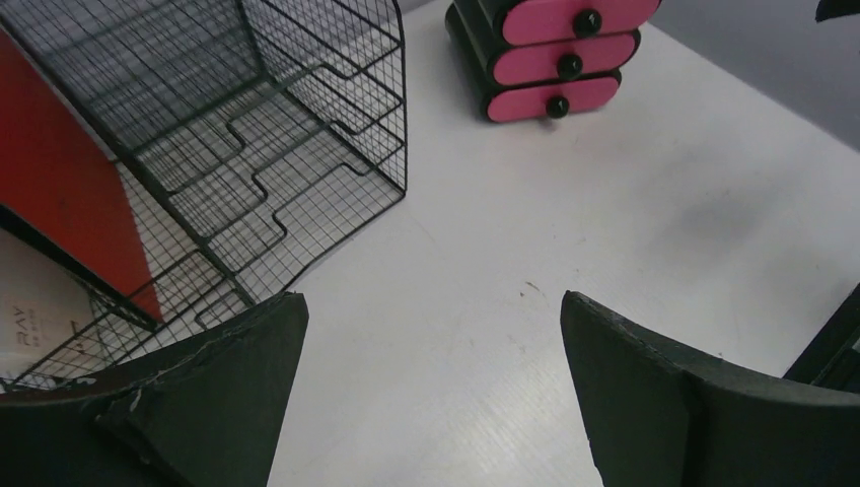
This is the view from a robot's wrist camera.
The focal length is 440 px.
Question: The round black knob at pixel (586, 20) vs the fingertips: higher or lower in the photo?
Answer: higher

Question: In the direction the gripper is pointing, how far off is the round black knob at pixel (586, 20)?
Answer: 40.4 centimetres

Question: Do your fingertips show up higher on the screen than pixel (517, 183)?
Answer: no

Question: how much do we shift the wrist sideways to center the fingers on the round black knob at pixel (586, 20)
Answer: right 15.9 centimetres

